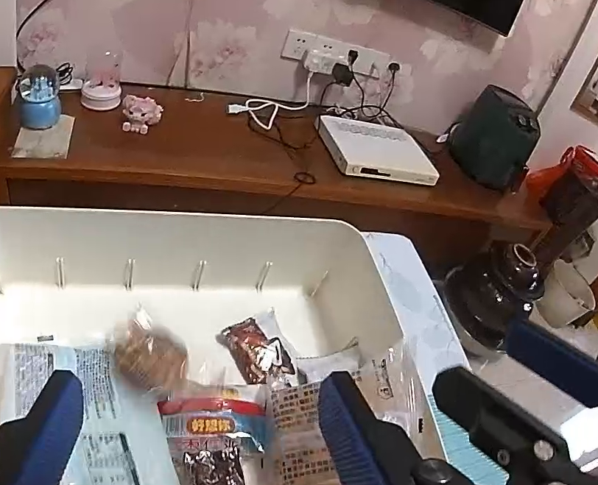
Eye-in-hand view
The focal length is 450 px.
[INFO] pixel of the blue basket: not in this picture
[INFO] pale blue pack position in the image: (99, 436)
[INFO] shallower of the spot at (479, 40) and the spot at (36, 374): the spot at (36, 374)
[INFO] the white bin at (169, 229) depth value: 331 mm
